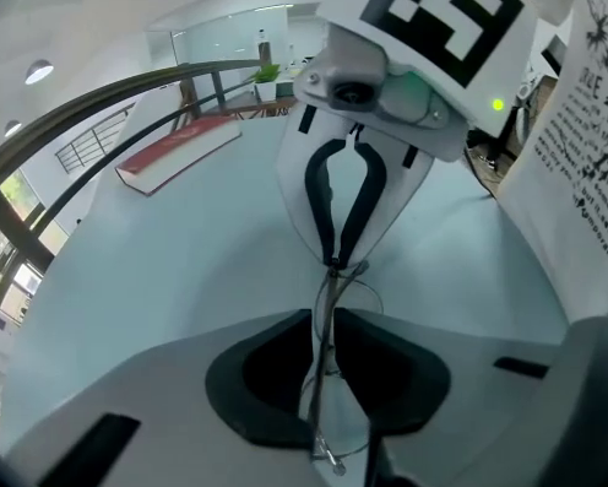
(1) Which is closer: the spot at pixel (232,168), the spot at pixel (238,304)?
Solution: The spot at pixel (238,304).
(2) how far apart the spot at pixel (311,164) and the spot at pixel (232,168)
Solution: About 26.8 centimeters.
(3) Is the spot at pixel (262,264) nearer to the point the photo was taken from than the spot at pixel (311,210)?
Solution: No.
(4) Tell which is farther away: the spot at pixel (311,164) or the spot at pixel (365,299).
Solution: The spot at pixel (365,299).
(5) Camera-to-spot at pixel (280,124) range?
Solution: About 47.1 centimeters.
(6) In the actual world, the spot at pixel (262,264) is how far from the spot at pixel (311,210)?
Solution: About 8.8 centimeters.
